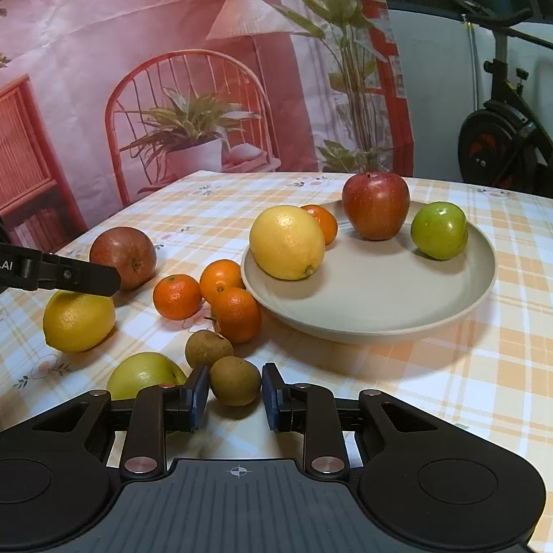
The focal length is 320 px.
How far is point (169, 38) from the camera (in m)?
0.542
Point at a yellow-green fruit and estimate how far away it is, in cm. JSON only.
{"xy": [141, 374], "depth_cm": 14.6}
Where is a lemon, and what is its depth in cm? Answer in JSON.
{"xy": [286, 242], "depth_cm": 21.6}
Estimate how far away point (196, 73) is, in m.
0.608
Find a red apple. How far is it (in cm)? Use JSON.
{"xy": [375, 206], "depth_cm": 22.4}
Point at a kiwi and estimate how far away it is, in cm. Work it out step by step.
Pixel: (234, 389)
Opposite edges: (235, 356), (235, 407)
Size in the image = 407 - 356 = 51 px
True size ≈ 2.3 cm
Distance from the camera = focal length * true size / size in the image = 320 * 2.3 / 51 = 14.4 cm
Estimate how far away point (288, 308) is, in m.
0.215
